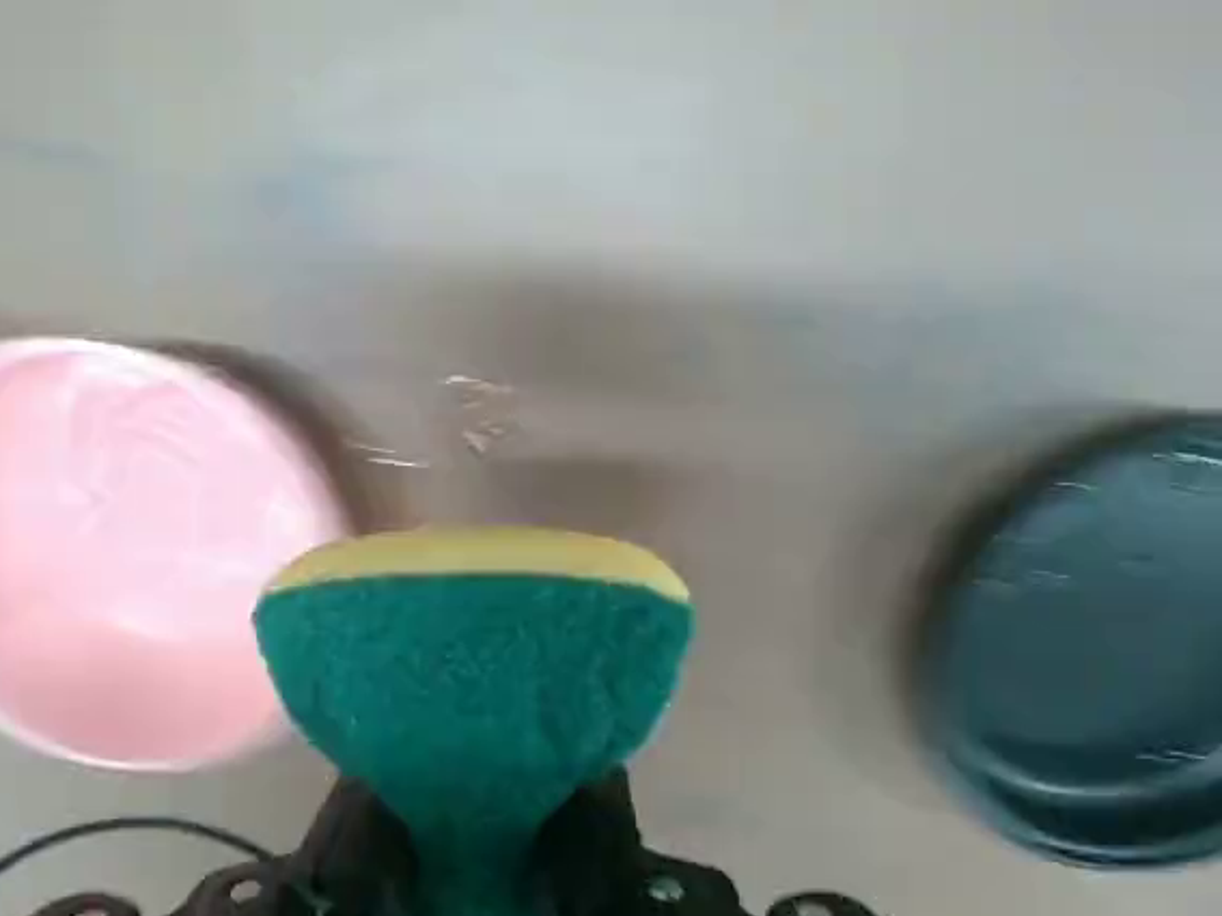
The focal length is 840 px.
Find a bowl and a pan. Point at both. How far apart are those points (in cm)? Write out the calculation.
Bowl: pixel (91, 550), depth ≈ 27.2 cm
Pan: pixel (1085, 636), depth ≈ 28.7 cm
Gap across the image ≈ 33.8 cm
Depth gap = 28.7 - 27.2 = 1.5 cm
Total distance = √(gap across the image² + depth gap²) = √(33.8² + 1.5²) = 33.8 cm
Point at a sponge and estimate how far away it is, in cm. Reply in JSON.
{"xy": [473, 690], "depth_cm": 12.1}
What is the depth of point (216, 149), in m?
0.25
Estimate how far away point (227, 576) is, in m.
0.28
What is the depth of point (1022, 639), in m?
0.29
